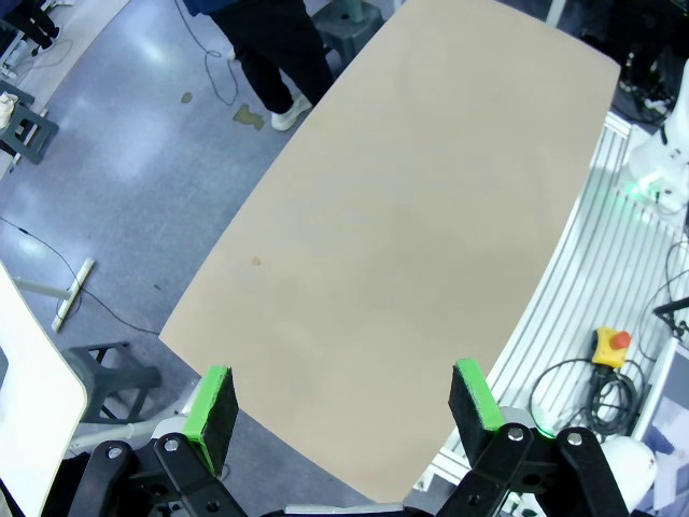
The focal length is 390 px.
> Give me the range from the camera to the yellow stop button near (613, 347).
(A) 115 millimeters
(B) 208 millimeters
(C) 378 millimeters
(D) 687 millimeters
(D)
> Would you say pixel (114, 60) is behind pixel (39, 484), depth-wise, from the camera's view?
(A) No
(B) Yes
(B)
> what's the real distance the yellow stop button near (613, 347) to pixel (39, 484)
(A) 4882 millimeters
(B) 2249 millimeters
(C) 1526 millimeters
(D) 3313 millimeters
(C)
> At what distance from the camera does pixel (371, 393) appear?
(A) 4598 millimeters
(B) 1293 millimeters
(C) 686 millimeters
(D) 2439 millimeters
(C)
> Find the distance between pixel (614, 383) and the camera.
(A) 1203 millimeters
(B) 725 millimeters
(B)
